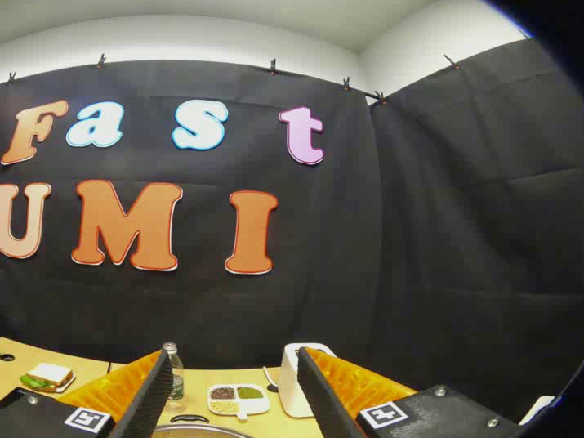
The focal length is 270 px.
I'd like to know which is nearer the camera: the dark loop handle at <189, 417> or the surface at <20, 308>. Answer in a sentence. Between the dark loop handle at <189, 417> and the surface at <20, 308>, the one more in the foreground is the dark loop handle at <189, 417>.
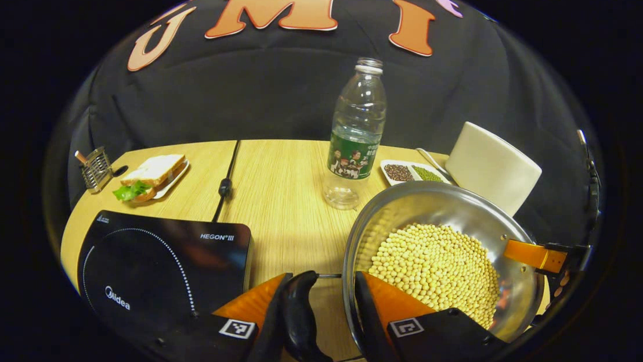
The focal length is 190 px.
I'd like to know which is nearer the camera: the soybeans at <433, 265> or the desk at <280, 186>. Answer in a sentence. Between the soybeans at <433, 265> and the desk at <280, 186>, the one more in the foreground is the soybeans.
